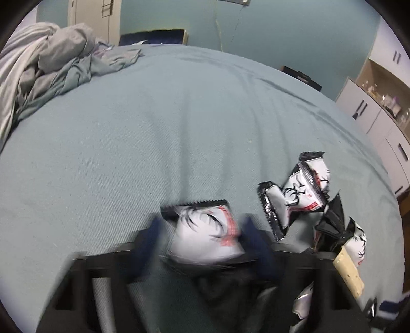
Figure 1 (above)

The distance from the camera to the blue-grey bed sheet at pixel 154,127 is 17 cm.
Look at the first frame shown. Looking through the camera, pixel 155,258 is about 10 cm away.
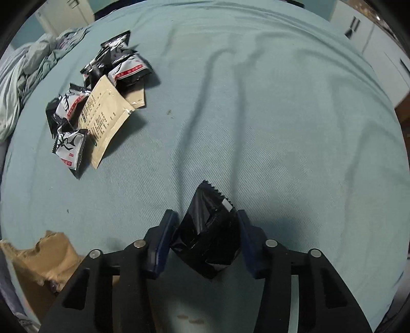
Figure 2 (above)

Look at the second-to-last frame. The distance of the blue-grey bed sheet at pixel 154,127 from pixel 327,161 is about 27 cm.
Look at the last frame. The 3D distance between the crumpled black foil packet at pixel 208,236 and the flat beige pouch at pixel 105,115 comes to 17 cm.
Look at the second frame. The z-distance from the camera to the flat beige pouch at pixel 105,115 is 15 cm.
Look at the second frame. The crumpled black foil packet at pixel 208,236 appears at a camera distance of 11 cm.
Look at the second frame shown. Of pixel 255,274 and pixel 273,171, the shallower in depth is pixel 255,274.
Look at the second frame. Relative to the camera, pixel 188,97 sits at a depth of 17 cm.
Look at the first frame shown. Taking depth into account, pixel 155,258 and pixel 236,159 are 12 cm apart.
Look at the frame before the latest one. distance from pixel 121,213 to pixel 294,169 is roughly 17 cm
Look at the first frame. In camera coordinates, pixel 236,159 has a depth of 16 cm.
